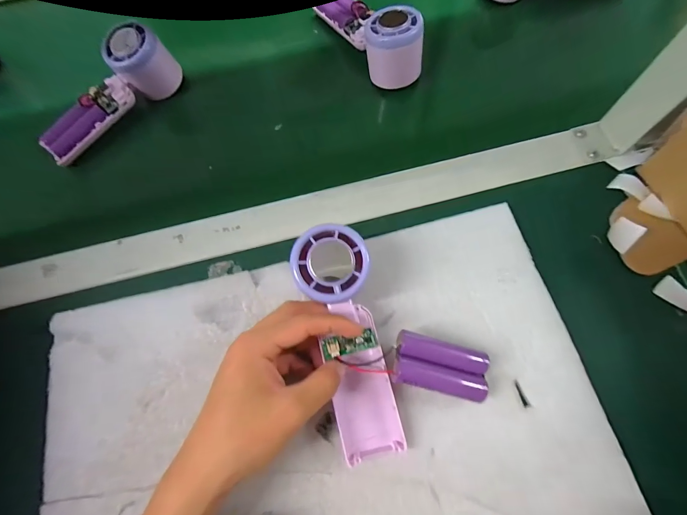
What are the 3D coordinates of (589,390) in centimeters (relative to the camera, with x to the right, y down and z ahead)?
(17.8, 9.6, 24.9)

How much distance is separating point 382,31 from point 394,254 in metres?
0.219

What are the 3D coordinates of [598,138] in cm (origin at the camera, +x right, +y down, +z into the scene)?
(24.2, -11.3, 32.6)

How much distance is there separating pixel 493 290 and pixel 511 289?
1.4cm

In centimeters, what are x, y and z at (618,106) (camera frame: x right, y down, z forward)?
(24.9, -13.7, 31.1)

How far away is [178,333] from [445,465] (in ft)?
0.742

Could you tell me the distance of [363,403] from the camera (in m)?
0.252

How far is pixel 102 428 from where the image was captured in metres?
0.264

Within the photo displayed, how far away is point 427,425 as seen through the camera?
0.250 metres

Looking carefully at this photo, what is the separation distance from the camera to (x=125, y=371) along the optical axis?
27.6cm

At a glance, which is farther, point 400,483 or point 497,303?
point 497,303

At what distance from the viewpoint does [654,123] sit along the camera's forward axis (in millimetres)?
287

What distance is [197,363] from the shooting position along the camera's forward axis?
274 mm

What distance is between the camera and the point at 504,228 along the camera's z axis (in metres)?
0.291

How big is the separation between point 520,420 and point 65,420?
0.345 m

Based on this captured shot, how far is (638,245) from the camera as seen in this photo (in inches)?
11.21

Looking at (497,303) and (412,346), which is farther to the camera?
(497,303)

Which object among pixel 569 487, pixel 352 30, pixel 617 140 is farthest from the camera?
pixel 352 30

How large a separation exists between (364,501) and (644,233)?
0.306 meters

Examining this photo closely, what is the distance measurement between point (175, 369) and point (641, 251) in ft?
1.286

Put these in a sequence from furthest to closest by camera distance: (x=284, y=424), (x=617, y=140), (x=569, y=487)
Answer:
1. (x=617, y=140)
2. (x=569, y=487)
3. (x=284, y=424)

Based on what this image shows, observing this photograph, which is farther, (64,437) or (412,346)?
(64,437)

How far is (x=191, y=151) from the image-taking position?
17.30 inches
